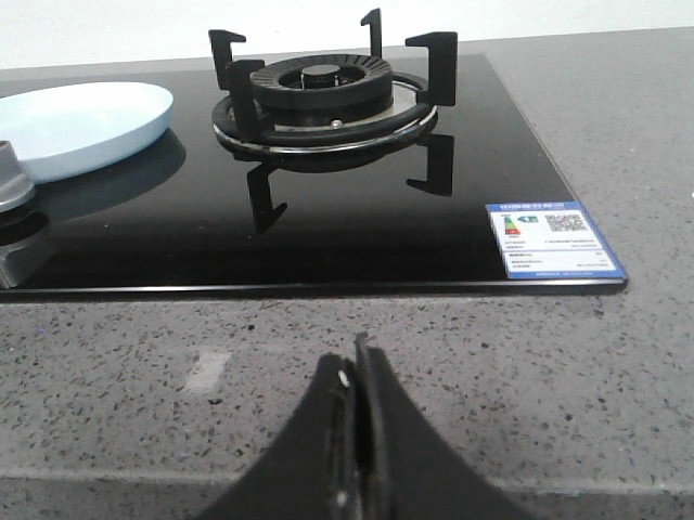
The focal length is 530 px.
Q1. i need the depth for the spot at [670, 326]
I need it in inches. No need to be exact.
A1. Around 8 in.

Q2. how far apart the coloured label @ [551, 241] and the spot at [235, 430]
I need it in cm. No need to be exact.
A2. Roughly 16 cm.

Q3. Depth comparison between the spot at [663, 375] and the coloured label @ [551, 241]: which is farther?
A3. Probably the coloured label @ [551, 241].

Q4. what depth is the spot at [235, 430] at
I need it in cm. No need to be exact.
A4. Looks like 17 cm.

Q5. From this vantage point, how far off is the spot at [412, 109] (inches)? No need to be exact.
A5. Its depth is about 15 in.

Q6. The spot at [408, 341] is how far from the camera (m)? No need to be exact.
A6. I'd estimate 0.20 m.

